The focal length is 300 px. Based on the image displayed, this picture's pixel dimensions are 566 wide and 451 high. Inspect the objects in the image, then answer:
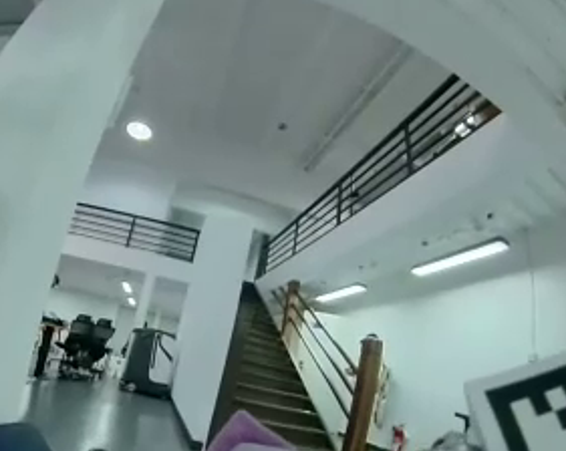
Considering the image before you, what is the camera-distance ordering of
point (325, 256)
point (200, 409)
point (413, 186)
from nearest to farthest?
point (200, 409), point (413, 186), point (325, 256)

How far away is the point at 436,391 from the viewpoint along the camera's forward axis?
3217 mm

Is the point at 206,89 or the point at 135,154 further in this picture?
the point at 135,154

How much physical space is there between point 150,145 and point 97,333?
154.59 inches

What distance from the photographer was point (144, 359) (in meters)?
3.777

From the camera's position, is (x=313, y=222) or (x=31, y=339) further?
(x=313, y=222)

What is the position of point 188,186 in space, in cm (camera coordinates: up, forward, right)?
(90.7, 651.0, -197.4)

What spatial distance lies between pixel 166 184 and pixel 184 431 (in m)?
5.227

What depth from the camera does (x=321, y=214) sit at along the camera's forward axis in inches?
199.06

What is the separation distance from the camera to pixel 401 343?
3.942 metres

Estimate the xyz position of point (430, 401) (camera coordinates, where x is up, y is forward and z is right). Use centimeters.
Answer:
(-186.3, 321.0, 182.9)

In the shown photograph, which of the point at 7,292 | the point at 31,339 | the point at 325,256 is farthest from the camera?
the point at 325,256

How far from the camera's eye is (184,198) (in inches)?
251.83

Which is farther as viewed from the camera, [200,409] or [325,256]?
[325,256]

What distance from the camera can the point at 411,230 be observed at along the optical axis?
3.251 m

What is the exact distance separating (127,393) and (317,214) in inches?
156.97

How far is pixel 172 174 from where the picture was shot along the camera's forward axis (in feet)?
21.693

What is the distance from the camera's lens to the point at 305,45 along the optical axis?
4509mm

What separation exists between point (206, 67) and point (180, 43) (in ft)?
1.852

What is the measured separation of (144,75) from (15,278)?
5225 millimetres

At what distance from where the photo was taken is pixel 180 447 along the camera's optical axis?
1.829 m

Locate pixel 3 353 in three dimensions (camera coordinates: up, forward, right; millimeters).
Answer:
(-205, 349, -486)

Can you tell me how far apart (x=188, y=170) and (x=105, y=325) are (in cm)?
379.6
